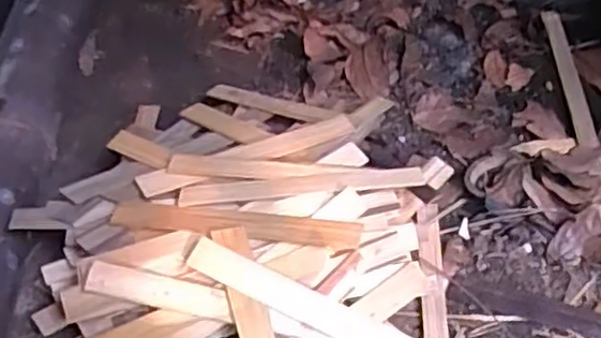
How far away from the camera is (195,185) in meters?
0.705

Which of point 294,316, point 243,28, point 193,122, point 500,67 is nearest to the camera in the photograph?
point 294,316

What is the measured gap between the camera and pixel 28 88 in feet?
2.991

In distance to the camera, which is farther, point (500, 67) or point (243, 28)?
point (243, 28)

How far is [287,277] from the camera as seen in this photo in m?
0.646

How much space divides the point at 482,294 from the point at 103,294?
345 mm

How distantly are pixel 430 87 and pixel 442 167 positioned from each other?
0.216 meters

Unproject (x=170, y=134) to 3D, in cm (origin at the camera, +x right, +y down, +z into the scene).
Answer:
(-14.0, -3.7, 81.0)

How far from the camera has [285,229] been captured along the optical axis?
651mm

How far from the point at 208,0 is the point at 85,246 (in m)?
0.606

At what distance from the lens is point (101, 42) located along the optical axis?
1.022 m

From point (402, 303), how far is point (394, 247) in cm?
5.2

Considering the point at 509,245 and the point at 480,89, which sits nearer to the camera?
the point at 509,245

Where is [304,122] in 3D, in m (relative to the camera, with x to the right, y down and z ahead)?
(0.005, -0.051, 0.813)

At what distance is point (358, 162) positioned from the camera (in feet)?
2.345

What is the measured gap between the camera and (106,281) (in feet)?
2.061

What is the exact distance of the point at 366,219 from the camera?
668mm

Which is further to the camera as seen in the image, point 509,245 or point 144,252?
point 509,245

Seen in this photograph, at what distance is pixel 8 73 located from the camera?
86.9 centimetres

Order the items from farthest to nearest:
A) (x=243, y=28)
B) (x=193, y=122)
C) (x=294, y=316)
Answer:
(x=243, y=28), (x=193, y=122), (x=294, y=316)

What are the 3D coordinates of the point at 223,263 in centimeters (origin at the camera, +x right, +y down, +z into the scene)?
(-6.7, 8.2, 64.1)

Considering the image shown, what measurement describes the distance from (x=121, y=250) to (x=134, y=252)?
0.042ft

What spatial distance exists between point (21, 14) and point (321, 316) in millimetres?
579
